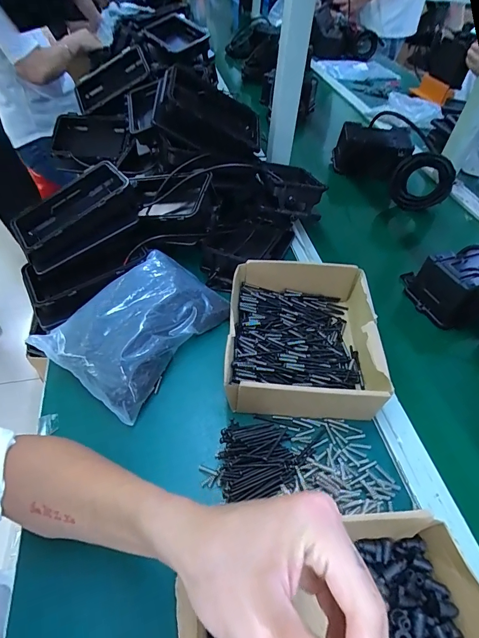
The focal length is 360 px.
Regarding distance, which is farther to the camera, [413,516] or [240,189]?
[240,189]

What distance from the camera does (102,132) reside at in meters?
0.796

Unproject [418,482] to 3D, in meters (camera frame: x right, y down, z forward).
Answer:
(0.198, 0.181, 0.394)

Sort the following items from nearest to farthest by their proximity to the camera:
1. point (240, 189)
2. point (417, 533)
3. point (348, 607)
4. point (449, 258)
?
point (348, 607) → point (417, 533) → point (449, 258) → point (240, 189)

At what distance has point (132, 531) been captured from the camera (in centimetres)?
22.3

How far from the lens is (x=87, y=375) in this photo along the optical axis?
435 millimetres

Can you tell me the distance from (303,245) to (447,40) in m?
1.115

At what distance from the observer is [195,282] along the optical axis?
1.667 ft

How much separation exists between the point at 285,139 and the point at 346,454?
58.4 centimetres

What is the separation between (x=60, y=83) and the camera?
1213 mm

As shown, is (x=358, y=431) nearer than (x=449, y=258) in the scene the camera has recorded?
Yes

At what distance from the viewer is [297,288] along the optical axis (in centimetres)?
54.9

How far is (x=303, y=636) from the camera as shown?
6.41 inches

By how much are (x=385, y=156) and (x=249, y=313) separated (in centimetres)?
58.4

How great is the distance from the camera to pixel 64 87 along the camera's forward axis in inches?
49.07

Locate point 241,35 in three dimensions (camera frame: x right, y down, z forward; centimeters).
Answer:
(0.9, -111.1, 139.5)

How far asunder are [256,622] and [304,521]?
0.046 meters

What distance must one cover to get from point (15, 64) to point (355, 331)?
144.0 cm

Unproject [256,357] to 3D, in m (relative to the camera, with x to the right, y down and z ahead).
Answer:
(0.021, 0.049, 0.452)

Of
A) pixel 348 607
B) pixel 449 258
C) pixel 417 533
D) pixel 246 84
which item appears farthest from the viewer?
pixel 246 84

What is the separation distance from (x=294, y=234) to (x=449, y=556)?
49.5cm

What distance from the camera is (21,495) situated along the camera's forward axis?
0.293 m

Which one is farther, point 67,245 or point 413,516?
point 67,245
